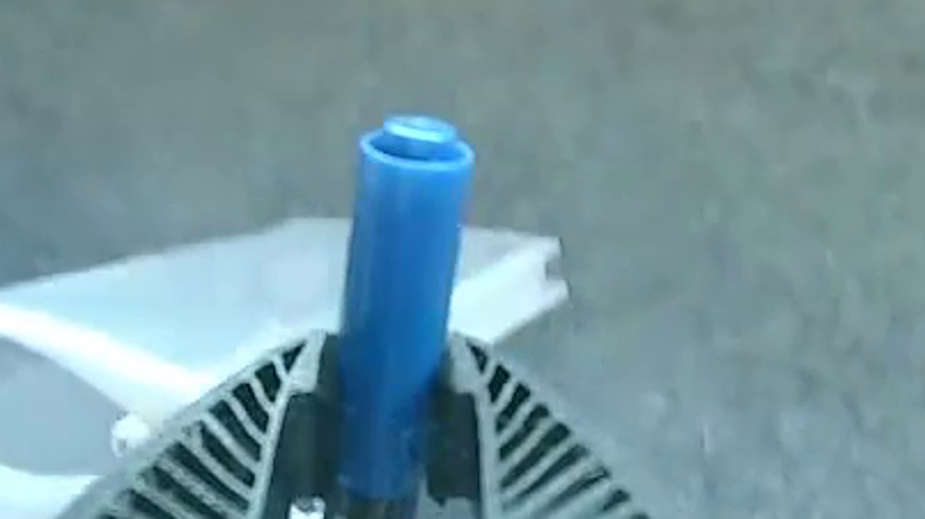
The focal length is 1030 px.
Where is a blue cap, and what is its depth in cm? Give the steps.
Location: (416, 161)
Endpoints: (364, 494), (422, 117)
Size in the image = √((422 - 364)² + (494 - 117)²) = 381 px
Physical size ≈ 4.7 cm
Distance from the camera = focal length × physical size / size in the image = 1030 × 4.7 / 381 = 12.7 cm
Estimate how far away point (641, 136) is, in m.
0.446
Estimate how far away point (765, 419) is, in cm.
35.1
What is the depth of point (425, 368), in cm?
12.5
